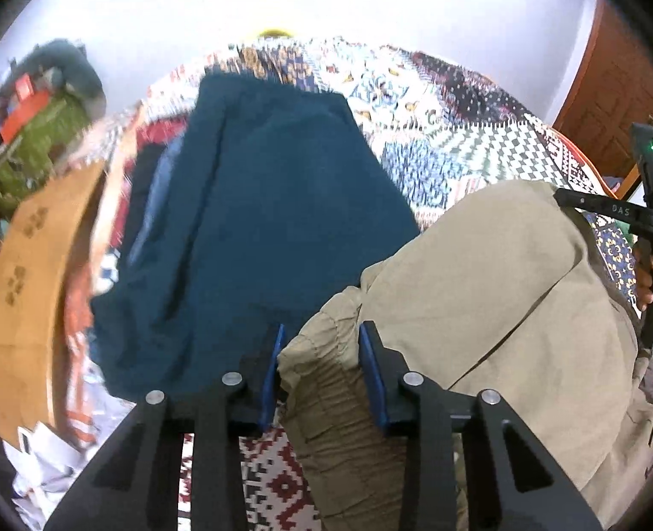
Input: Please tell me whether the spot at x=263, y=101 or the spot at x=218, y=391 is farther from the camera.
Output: The spot at x=263, y=101.
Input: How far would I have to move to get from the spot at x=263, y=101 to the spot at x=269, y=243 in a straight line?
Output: Approximately 164 mm.
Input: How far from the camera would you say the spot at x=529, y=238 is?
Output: The camera is 135 mm from the spot at x=529, y=238.
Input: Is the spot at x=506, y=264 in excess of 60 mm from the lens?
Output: Yes.
